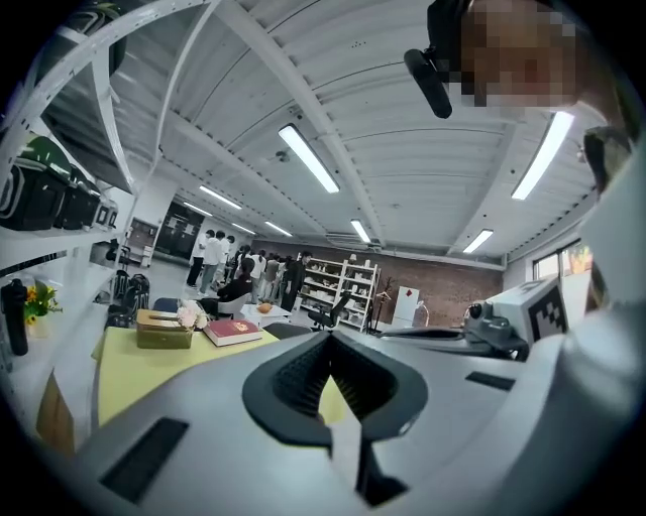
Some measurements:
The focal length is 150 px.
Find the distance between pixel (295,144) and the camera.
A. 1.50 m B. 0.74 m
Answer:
A
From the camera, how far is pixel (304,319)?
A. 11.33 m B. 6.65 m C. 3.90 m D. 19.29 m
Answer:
C
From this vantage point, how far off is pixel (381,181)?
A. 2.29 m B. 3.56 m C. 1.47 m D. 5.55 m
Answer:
A
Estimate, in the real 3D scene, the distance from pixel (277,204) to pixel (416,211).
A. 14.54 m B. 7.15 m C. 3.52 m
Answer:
C
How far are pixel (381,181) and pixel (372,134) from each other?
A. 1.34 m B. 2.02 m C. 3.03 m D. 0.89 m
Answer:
D
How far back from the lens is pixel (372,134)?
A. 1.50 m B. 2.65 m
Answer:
A
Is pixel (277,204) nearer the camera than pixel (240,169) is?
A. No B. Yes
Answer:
A
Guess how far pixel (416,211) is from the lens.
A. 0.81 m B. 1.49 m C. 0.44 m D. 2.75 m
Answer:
D
